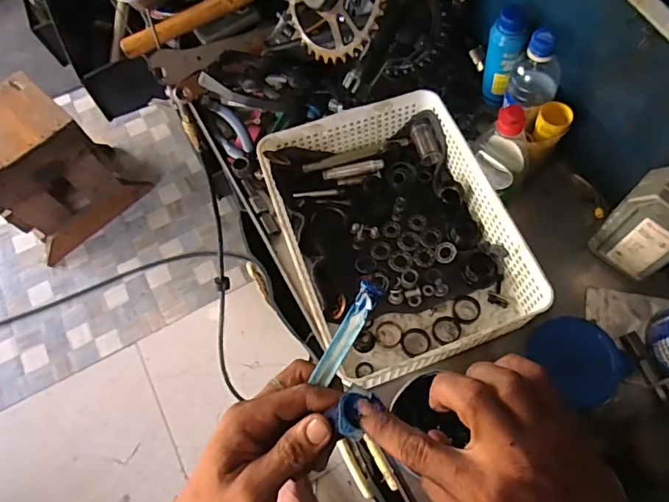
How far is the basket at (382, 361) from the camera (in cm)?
59.6
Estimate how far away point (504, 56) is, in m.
0.632
